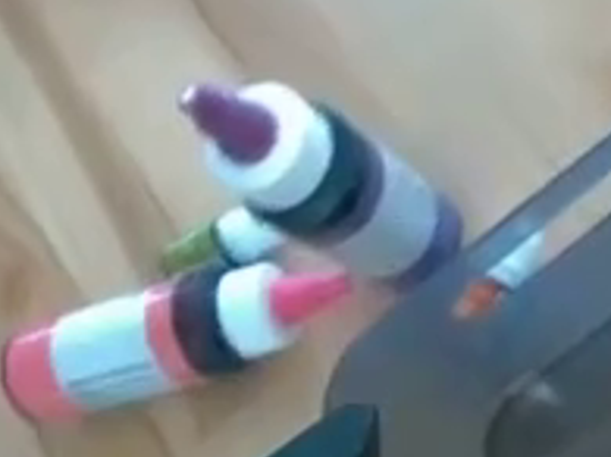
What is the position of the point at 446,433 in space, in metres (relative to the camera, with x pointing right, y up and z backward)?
(0.043, -0.062, -0.301)

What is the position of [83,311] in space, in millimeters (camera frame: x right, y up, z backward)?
(-70, -28, -350)

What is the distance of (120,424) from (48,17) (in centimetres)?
17.2

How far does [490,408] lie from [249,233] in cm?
10.1

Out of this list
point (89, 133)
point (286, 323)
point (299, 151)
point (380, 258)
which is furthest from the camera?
point (89, 133)

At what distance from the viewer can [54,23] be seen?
432 mm

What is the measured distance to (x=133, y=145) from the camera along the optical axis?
39.3cm

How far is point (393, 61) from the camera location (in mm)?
348

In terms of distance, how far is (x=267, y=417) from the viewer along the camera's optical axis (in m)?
0.334

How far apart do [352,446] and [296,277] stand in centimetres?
24.8

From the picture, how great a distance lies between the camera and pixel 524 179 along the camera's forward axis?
312 millimetres

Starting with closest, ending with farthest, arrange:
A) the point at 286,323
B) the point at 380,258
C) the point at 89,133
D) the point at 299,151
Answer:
1. the point at 299,151
2. the point at 380,258
3. the point at 286,323
4. the point at 89,133

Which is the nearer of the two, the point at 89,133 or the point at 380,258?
the point at 380,258

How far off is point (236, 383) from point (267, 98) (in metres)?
0.125

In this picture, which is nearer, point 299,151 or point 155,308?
point 299,151

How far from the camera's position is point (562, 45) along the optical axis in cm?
31.8

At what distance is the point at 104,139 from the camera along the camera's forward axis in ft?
1.315

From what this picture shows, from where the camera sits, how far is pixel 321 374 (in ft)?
1.077

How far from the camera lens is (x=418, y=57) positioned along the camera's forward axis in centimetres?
34.4

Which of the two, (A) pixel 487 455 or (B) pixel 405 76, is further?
(B) pixel 405 76

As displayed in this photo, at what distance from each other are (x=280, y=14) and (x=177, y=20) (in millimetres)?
44

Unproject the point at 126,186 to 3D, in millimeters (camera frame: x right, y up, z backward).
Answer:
(-62, 15, -389)

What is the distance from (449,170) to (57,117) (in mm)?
167
